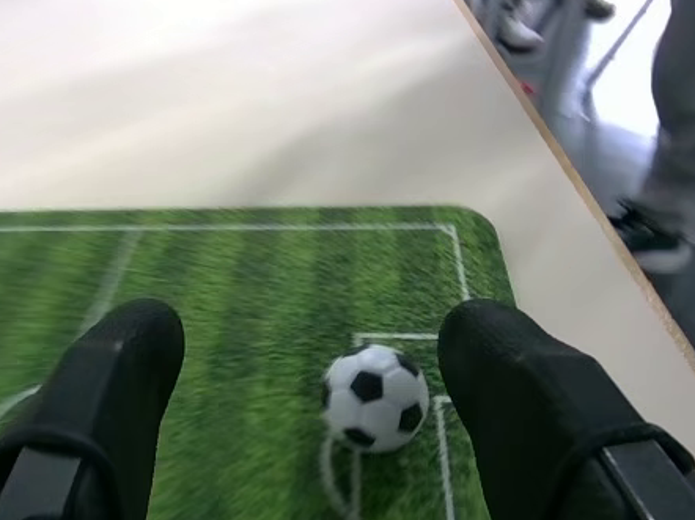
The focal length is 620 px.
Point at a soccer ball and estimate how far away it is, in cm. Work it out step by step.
Location: (375, 395)
Edge pixels: (375, 344), (375, 451)
Span in pixels = 451 − 344 = 107 px
Actual span ≈ 2.4 cm
Distance = focal length × actual span ÷ span in pixels = 620 × 2.4 ÷ 107 = 13.9 cm
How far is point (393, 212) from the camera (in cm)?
22.0
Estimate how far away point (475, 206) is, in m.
0.220
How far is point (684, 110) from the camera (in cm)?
90.6
